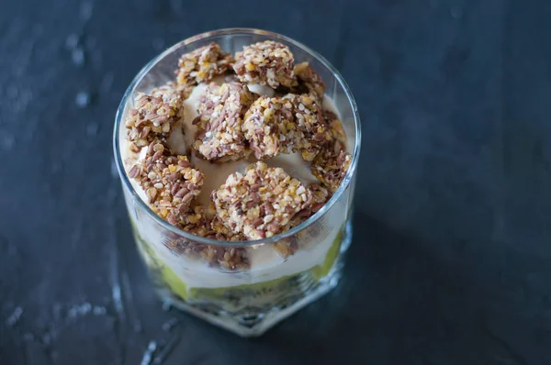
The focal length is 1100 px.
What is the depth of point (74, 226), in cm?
46.9
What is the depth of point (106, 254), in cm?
46.6
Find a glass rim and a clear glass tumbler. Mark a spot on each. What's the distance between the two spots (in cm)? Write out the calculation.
Glass rim: at (245, 242), depth ≈ 36.2 cm
Clear glass tumbler: at (264, 268), depth ≈ 37.8 cm
Gap in the image plane ≈ 1.2 cm
Depth gap = 37.8 - 36.2 = 1.6 cm
Distance = √(gap in the image plane² + depth gap²) = √(1.2² + 1.6²) = 2.0 cm
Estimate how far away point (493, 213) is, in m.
0.474
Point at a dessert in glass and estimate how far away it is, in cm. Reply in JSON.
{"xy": [238, 174], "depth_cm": 37.1}
